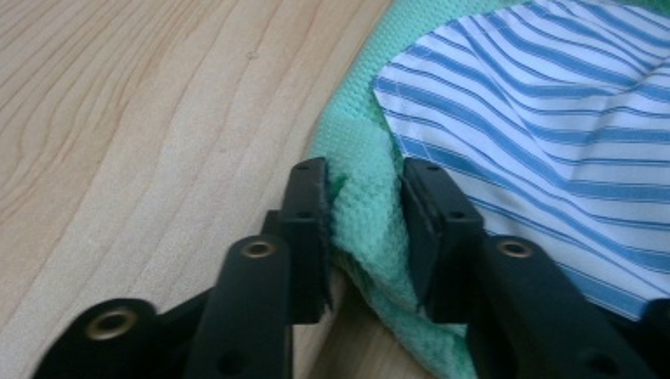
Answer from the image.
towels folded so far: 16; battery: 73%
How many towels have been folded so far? So far, 16 towels have been folded.
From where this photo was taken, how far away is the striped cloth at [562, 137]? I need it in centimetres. 11.7 centimeters
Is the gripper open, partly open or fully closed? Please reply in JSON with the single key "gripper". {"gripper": "partly open"}
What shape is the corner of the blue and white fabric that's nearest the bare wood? Rounded
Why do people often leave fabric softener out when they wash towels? Fabric softener can leave a coating on the fibres that makes towels less absorbent.
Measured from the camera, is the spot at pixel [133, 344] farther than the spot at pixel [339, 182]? No
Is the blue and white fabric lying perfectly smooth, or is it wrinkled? Wrinkled
